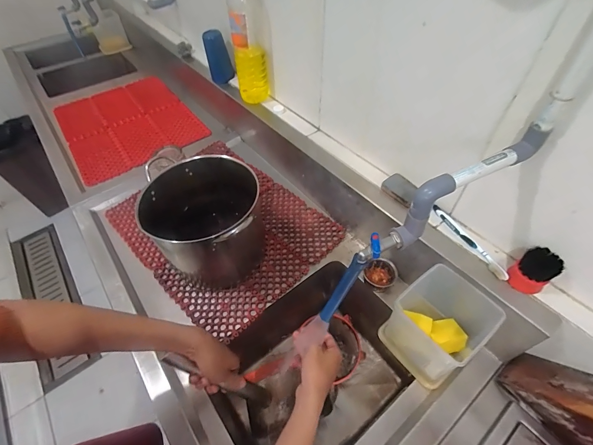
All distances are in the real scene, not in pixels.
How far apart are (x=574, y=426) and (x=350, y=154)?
65.2 centimetres

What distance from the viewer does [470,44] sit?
46.6cm

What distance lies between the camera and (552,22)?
1.211ft

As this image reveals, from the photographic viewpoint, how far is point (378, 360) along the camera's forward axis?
2.861 feet

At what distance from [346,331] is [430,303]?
324 millimetres

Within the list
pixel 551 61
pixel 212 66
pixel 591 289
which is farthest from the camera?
pixel 212 66

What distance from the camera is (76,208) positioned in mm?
958

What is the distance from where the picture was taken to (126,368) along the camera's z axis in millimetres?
1576

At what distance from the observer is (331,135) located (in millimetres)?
824

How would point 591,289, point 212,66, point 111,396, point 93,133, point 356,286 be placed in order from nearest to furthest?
1. point 591,289
2. point 356,286
3. point 212,66
4. point 93,133
5. point 111,396

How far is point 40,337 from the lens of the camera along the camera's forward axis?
358 millimetres

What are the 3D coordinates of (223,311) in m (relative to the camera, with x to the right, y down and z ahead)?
(-0.168, 0.203, 0.703)

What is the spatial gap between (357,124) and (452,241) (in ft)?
1.130

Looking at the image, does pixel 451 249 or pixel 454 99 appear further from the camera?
pixel 451 249

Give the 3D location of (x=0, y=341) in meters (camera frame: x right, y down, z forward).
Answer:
(-0.325, 0.131, 0.337)

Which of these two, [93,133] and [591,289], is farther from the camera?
[93,133]

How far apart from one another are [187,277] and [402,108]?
0.627 metres

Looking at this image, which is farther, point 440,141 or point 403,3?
point 440,141

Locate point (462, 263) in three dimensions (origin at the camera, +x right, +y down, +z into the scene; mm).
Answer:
(313, 77, 579)

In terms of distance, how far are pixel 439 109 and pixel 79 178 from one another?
1.153 m

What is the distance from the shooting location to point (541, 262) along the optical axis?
0.497 m

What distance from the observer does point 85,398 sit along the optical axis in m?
1.493

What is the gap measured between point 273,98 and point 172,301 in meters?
0.675
